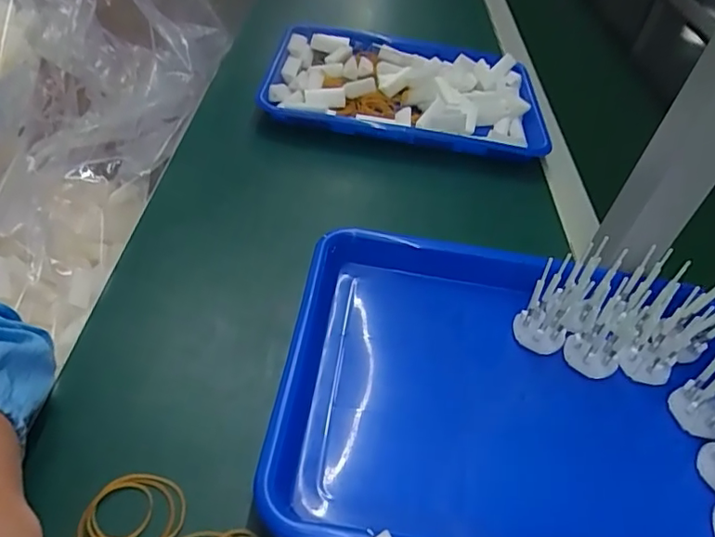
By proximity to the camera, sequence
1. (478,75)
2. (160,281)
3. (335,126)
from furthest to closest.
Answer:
(478,75)
(335,126)
(160,281)

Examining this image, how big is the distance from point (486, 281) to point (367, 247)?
10.3cm

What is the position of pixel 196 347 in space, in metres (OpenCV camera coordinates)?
(-0.122, 0.060, 0.414)

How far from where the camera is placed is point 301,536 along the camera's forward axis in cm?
27.8

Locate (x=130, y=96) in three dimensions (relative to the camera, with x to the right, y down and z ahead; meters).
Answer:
(-0.255, -0.194, 0.614)

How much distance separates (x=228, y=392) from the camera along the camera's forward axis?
0.384 m

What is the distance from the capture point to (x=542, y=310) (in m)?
0.411

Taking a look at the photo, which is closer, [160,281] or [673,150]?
[673,150]

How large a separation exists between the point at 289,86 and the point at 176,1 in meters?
0.194

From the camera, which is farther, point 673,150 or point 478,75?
point 478,75

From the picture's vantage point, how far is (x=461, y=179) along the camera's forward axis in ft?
1.932

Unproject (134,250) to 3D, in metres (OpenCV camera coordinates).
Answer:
(-0.193, -0.016, 0.472)

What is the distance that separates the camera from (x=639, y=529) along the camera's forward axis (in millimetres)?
359

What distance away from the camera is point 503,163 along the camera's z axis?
60.7 cm

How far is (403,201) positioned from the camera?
1.872 ft

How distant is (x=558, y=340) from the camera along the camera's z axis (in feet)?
1.344

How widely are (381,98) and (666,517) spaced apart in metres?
0.503

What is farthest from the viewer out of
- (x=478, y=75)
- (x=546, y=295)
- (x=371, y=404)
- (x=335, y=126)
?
(x=478, y=75)

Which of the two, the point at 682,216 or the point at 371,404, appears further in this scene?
the point at 682,216

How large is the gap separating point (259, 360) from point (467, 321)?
6.47 inches

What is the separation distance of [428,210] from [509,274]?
15.9 cm

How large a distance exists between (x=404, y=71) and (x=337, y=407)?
481 millimetres

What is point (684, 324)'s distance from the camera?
0.417 metres
